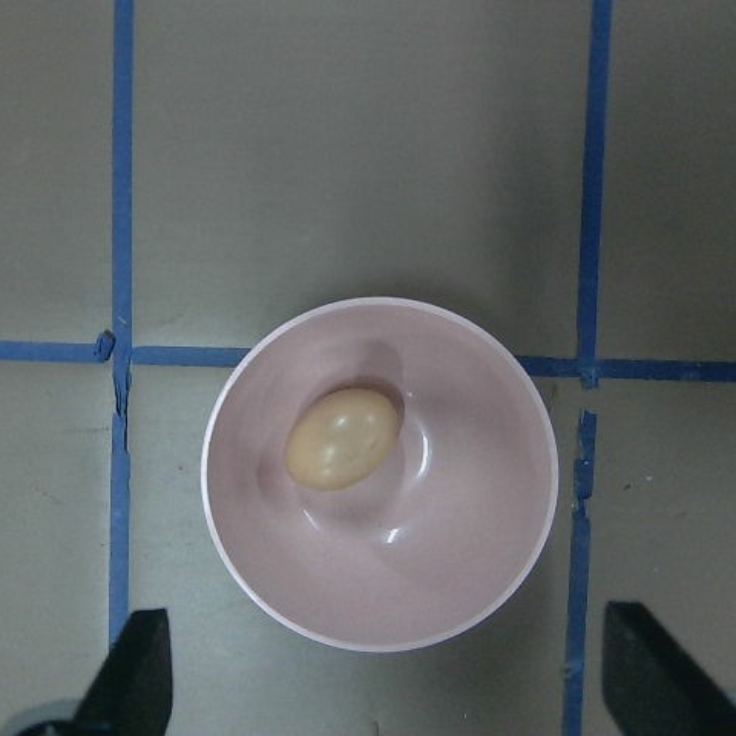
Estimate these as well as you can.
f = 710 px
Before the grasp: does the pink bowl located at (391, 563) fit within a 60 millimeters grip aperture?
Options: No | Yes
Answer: No
